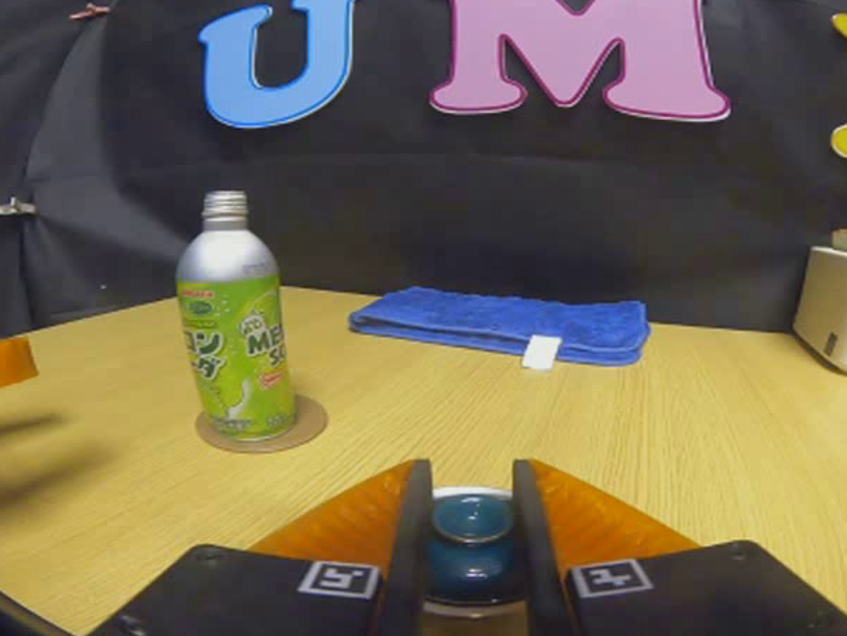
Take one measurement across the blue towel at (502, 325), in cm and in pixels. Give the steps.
Actual span ≈ 35.2 cm
Opposite edges: (350, 316), (646, 334)
Span in the image = √((646 - 350)² + (334 - 316)²) = 297 px
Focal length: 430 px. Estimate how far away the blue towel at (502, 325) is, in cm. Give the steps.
Depth = focal length × actual span / span in the image = 430 × 35.2 / 297 = 51.0 cm
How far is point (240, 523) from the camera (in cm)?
16.5
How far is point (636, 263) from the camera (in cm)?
52.2
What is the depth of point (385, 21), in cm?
41.0
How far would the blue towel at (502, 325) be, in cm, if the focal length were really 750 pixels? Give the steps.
Depth = focal length × actual span / span in the image = 750 × 35.2 / 297 = 88.9 cm
